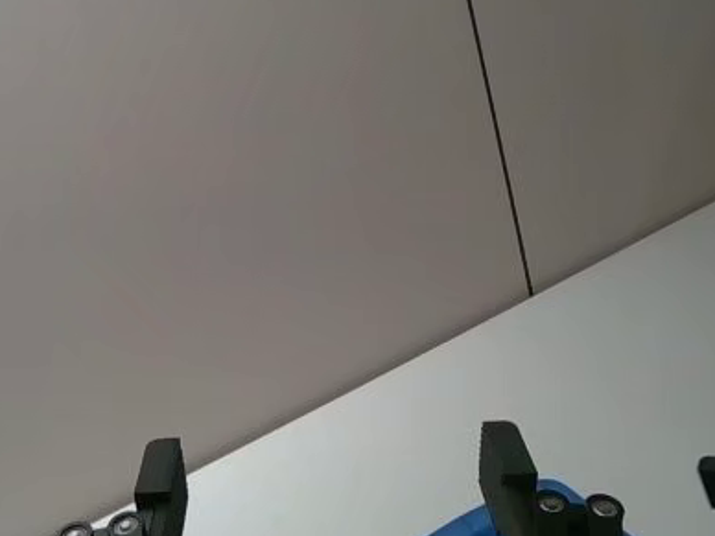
camera to the spot at pixel x=360, y=17 distance pls
Answer in a sentence.
Answer: That's 56.5cm.
Depth to the spot at pixel x=640, y=190, please. Tell me briefly.
Answer: Depth: 75.1cm.
Estimate how far from the lens the spot at pixel x=548, y=131 is. Tell me briefly.
Answer: Close to 67.9cm.
How far do you reckon the spot at pixel x=553, y=454 is from the spot at pixel x=629, y=168? Tell me briefly.
Answer: Somewhere around 34.4cm.
Say the depth of the spot at pixel x=404, y=317. Answer in a sentence.
Answer: The camera is 65.5cm from the spot at pixel x=404, y=317.
Which one's nearer, the spot at pixel x=553, y=454 or the spot at pixel x=629, y=168? Tell me briefly.
Answer: Should be the spot at pixel x=553, y=454.
From the spot at pixel x=548, y=131, how far is the spot at pixel x=640, y=190? Tell me briefly.
Answer: Looks like 13.8cm.
